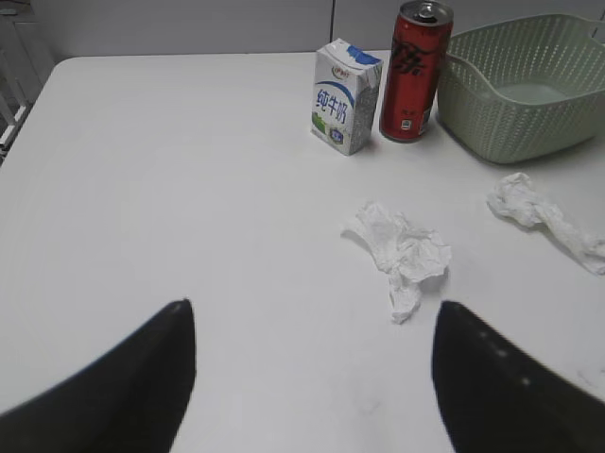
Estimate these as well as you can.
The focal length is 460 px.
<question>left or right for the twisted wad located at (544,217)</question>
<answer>Right!</answer>
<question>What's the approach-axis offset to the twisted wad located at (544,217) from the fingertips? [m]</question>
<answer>0.321 metres from the fingertips.</answer>
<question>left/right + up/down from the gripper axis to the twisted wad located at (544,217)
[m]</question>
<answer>It's 0.226 metres to the right and 0.089 metres down in the gripper's frame.</answer>
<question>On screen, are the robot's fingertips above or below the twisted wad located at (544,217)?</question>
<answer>In the camera image, the robot's fingertips are below the twisted wad located at (544,217).</answer>
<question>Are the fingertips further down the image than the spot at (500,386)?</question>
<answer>No.</answer>
